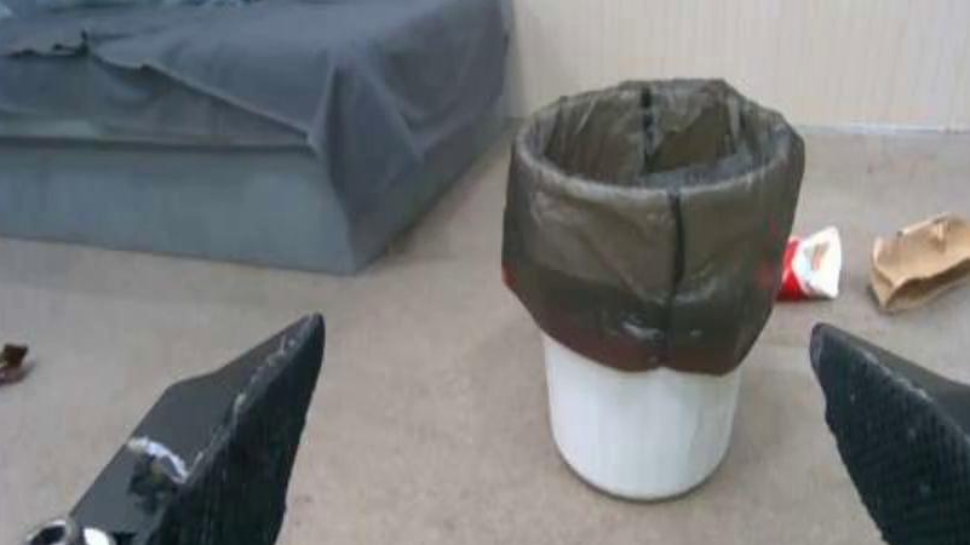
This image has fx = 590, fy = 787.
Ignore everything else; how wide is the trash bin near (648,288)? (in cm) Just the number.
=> 25
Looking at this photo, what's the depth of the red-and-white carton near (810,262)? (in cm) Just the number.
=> 85
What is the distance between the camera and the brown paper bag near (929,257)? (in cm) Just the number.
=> 84
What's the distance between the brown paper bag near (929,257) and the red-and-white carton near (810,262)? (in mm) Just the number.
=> 167
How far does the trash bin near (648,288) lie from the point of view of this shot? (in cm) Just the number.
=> 48
